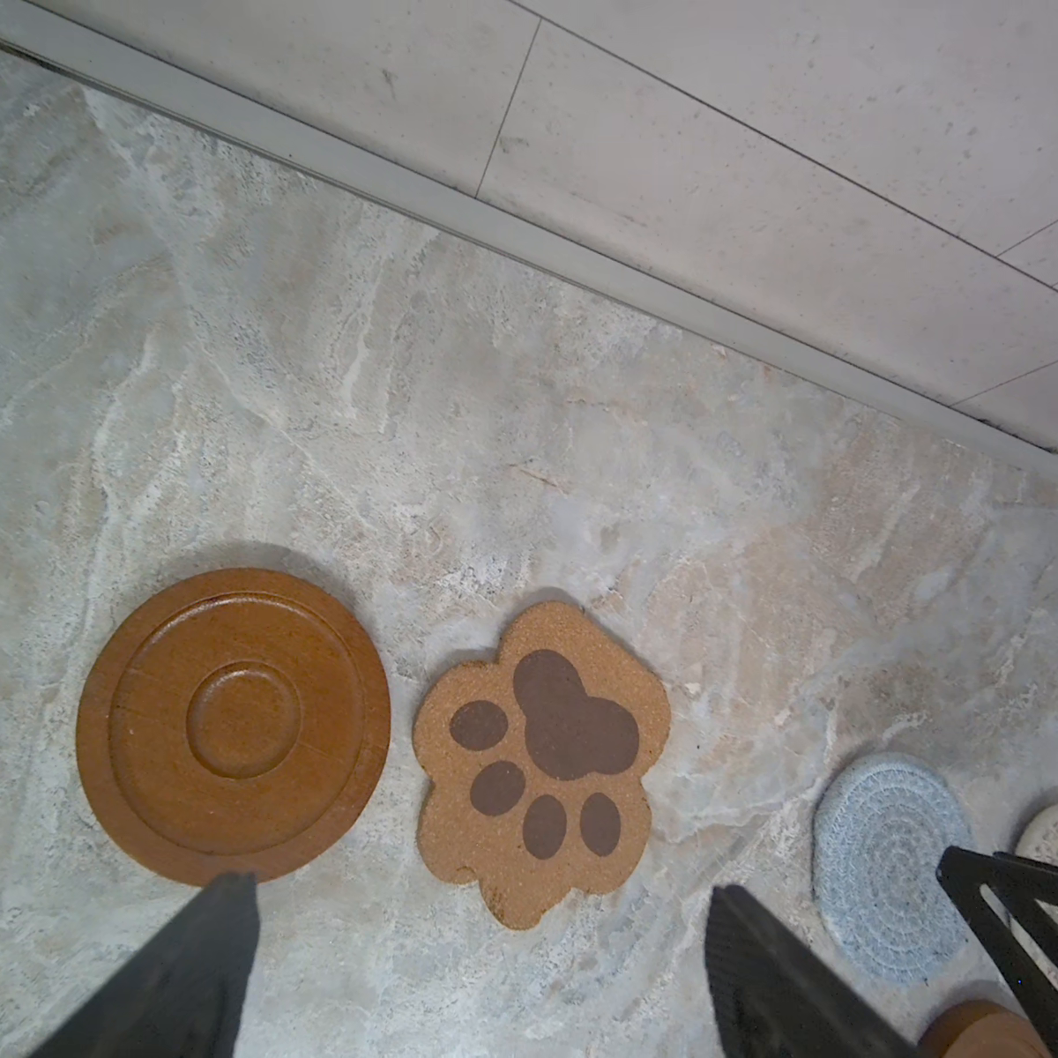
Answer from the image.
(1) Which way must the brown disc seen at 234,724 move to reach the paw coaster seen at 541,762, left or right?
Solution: right
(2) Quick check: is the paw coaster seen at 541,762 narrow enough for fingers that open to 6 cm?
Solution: no
